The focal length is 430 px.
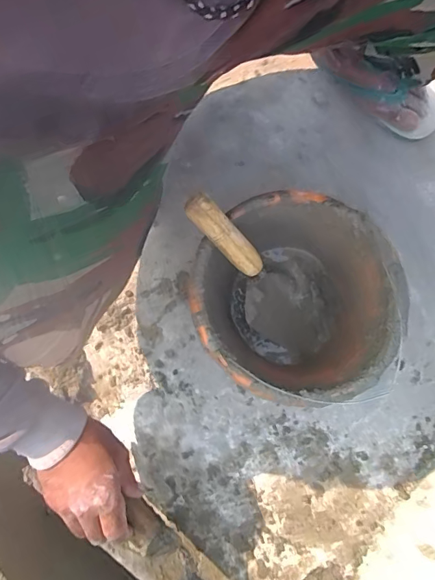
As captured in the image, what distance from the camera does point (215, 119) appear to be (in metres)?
0.724

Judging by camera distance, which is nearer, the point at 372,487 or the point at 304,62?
the point at 372,487

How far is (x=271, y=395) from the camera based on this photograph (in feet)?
1.623

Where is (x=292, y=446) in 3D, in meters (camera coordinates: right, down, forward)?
(0.113, 0.234, 0.646)

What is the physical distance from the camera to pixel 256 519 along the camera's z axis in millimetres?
634

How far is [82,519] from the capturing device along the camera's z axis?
44.9 cm

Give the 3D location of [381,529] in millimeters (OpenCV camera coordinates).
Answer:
(236, 345, 621)

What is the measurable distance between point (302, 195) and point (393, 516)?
18.89 inches

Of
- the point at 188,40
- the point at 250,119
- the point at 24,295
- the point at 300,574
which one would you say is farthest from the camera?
the point at 250,119

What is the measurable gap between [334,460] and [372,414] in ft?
0.297

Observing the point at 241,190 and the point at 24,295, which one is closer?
the point at 24,295

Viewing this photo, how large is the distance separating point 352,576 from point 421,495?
150 millimetres

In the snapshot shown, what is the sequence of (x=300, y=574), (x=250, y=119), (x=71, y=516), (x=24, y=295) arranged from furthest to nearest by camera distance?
(x=250, y=119) > (x=300, y=574) > (x=71, y=516) > (x=24, y=295)

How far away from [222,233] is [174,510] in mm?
425

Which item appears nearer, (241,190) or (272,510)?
(272,510)

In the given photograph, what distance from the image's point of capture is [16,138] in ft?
1.000

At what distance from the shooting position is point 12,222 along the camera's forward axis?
37.9 cm

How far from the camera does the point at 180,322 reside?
0.687 meters

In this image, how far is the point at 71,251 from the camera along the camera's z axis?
0.401 meters

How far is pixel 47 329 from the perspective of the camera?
401 mm

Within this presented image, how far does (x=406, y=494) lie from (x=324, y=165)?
51.9 centimetres

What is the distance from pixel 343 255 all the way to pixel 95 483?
395 millimetres

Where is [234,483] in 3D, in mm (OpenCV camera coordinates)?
(25, 289, 644)
